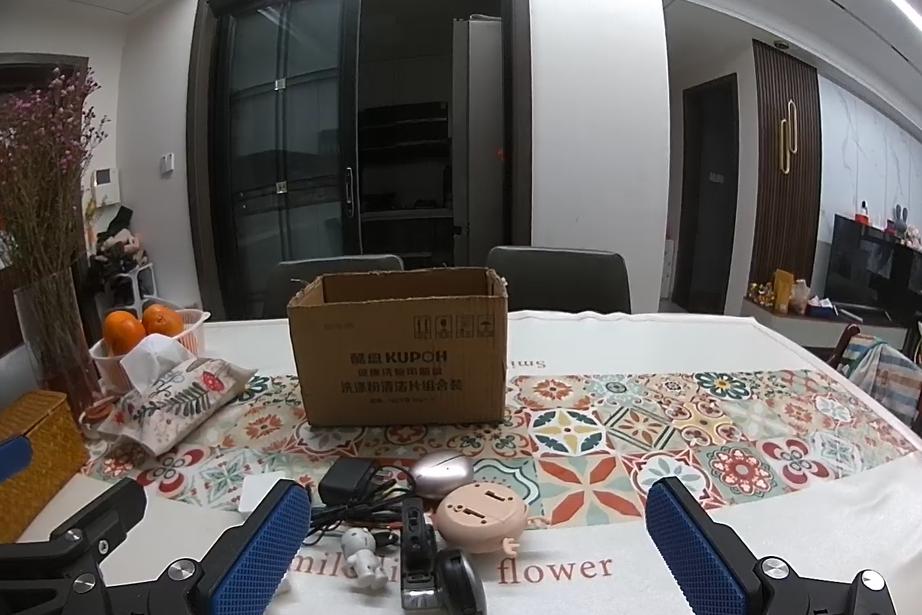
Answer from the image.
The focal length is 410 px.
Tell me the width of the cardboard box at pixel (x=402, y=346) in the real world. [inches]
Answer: Around 8.8 inches across.
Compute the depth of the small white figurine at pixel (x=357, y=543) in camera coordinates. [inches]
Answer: That's 10.7 inches.
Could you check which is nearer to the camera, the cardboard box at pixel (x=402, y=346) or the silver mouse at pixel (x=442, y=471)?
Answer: The silver mouse sits closer.
